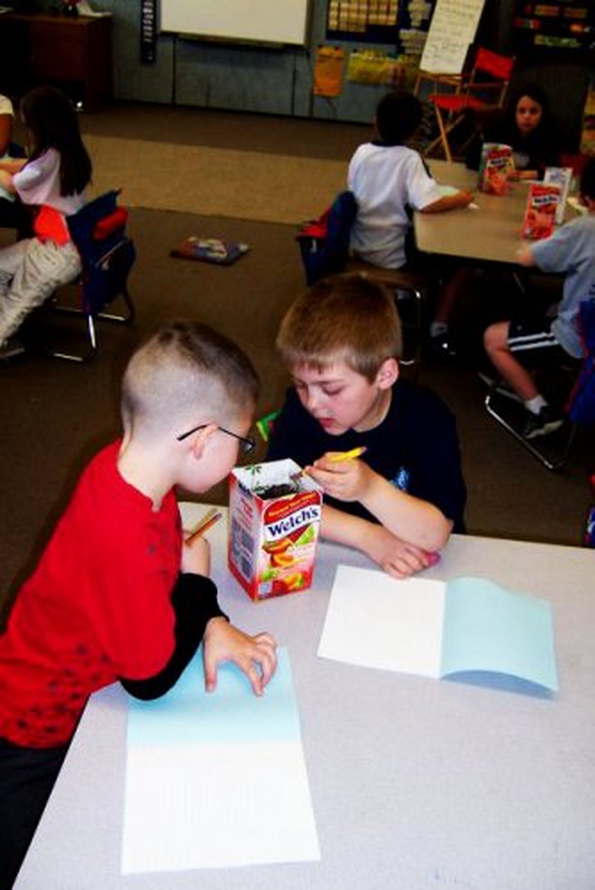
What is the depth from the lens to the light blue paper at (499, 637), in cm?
110.1
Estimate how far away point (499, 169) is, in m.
3.562
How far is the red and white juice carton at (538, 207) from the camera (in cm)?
305.1
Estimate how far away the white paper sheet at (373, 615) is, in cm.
113.3
